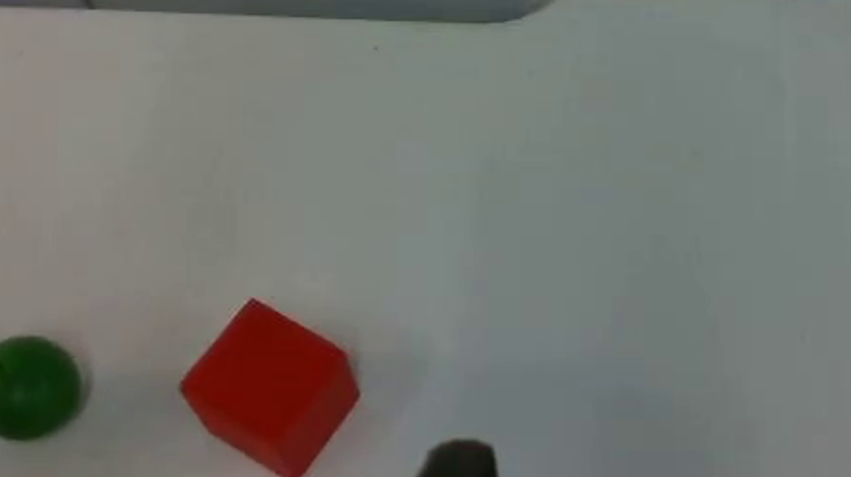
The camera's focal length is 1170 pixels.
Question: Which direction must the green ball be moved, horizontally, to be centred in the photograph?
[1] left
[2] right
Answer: 2

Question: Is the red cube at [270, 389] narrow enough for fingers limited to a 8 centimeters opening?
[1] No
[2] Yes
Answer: 2

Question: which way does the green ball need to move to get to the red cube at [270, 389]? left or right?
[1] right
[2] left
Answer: 1

